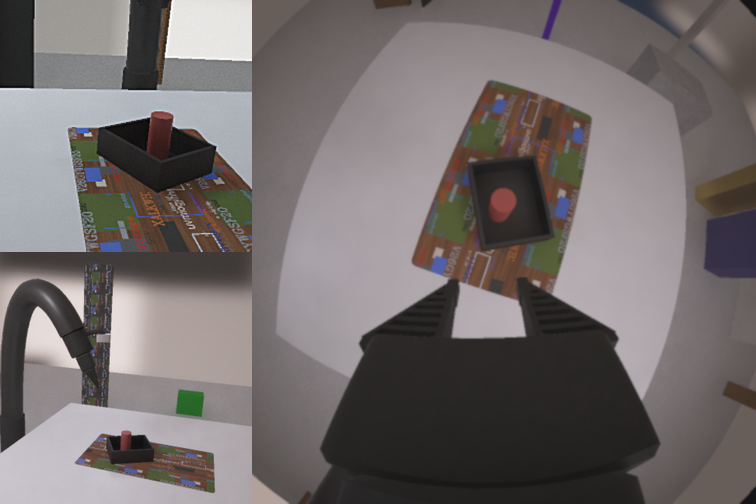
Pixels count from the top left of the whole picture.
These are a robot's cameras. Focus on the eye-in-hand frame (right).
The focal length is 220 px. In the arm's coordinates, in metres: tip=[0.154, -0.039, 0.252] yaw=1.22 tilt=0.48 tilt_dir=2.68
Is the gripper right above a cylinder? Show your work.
Cylinder: at (501, 205)
Going straight down, the gripper lands at: (479, 273)
Gap right in the picture ≈ 0.027 m
Gap up in the picture ≈ 0.084 m
Picture right, in the arm's axes = (cos(yaw), sin(yaw)) = (cos(1.22), sin(1.22)) = (0.344, 0.939)
Picture up, in the arm's axes = (-sin(yaw), cos(yaw)) = (-0.939, 0.344)
Move = gap right × picture right + gap up × picture up = 0.027 × (0.344, 0.939) + 0.084 × (-0.939, 0.344) = (-0.070, 0.054) m
Target = tip + move = (0.154, -0.039) + (-0.070, 0.054) = (0.084, 0.015) m
Length of the move = √((-0.070)² + 0.054²) = 0.088 m
Lined up (within 0.02 m)? 0.088 ≥ 0.02, so no
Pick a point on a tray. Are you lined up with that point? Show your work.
Tray: at (526, 208)
Going straight down, the gripper lands at: (479, 273)
Gap right in the picture ≈ 0.073 m
Gap up in the picture ≈ 0.097 m
Picture right, in the arm's axes = (cos(yaw), sin(yaw)) = (cos(1.22), sin(1.22)) = (0.344, 0.939)
Picture up, in the arm's axes = (-sin(yaw), cos(yaw)) = (-0.939, 0.344)
Move = gap right × picture right + gap up × picture up = 0.073 × (0.344, 0.939) + 0.097 × (-0.939, 0.344) = (-0.066, 0.102) m
Target = tip + move = (0.154, -0.039) + (-0.066, 0.102) = (0.088, 0.063) m
Length of the move = √((-0.066)² + 0.102²) = 0.121 m
Lined up (within 0.02 m)? 0.121 ≥ 0.02, so no
